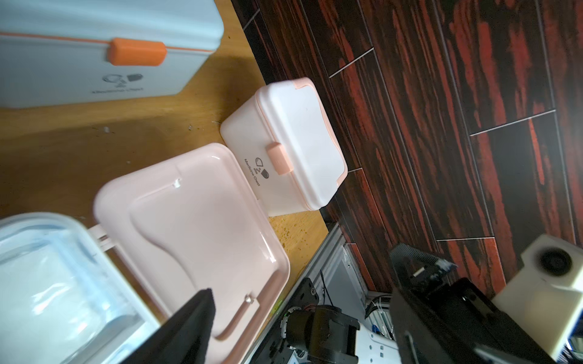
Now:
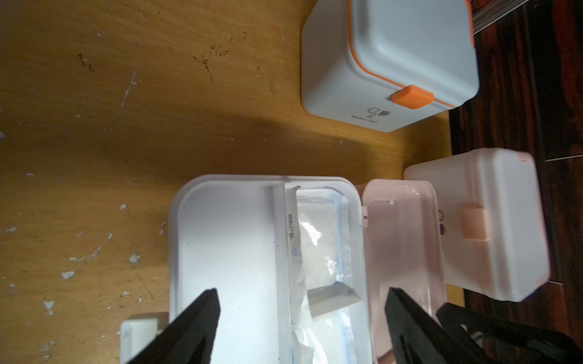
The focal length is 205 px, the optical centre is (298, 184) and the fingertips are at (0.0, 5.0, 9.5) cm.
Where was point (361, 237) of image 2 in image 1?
[109, 262]
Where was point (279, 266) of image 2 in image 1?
out of view
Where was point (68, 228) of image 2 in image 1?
out of view
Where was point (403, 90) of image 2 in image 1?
[112, 47]
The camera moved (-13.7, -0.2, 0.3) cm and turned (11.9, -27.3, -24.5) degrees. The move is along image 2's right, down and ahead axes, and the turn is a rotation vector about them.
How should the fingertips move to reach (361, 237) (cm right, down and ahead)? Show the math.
In image 1: (109, 262)
Lens distortion: small
Without the rotation = (109, 262) rotated by (-11.9, 27.3, 24.5) degrees = (216, 233)
Disparity in x = 216 - 361 = -145 px
Pixels from centre = 216 - 298 = -82 px
Depth = (focal length × move right - pixels from centre × move ahead) / disparity = (205 × (-13.7) - (-82) × 0.3) / (-145) = (-2808.5 - (-24.6)) / (-145) = -2783.9 / (-145) = 19.2 cm
Right of the camera ≈ 5.9 cm
Down from the camera ≈ 4.6 cm
From the fingertips = (right, down, depth) - fingertips = (5.9, 4.6, 19.2) - (0.0, 5.0, 9.5) = (5.9, -0.4, 9.7) cm
If I closed now, would that point be between the fingertips? no
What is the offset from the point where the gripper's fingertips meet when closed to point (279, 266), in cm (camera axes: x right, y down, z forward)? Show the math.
In image 1: out of view, so can't triangulate
Depth by eye ≈ 15.9 cm
Right of the camera ≈ -1.5 cm
Down from the camera ≈ 6.0 cm
From the fingertips = (right, down, depth) - fingertips = (-1.5, 6.0, 15.9) - (0.0, 5.0, 9.5) = (-1.5, 1.0, 6.4) cm
If I closed now, would that point be between the fingertips? no
